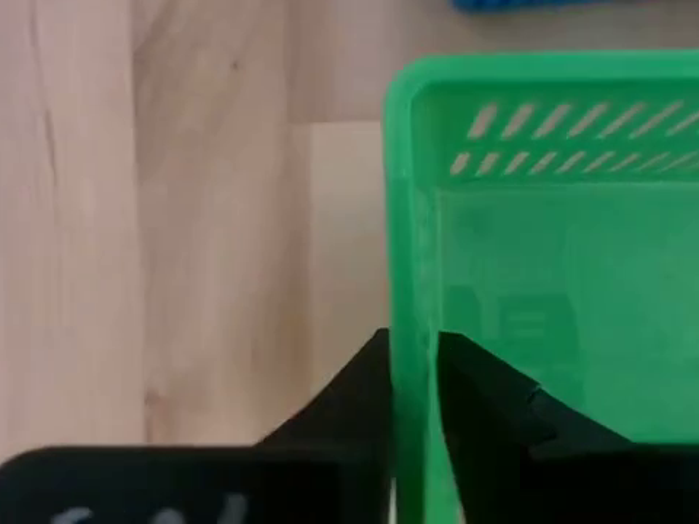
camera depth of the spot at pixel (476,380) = 7.8 cm
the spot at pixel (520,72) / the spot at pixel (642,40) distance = 8.8 cm
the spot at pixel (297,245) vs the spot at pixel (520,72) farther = the spot at pixel (297,245)
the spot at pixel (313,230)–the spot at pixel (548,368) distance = 7.8 cm
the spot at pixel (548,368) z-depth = 13.2 cm
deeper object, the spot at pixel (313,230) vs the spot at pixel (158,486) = the spot at pixel (313,230)
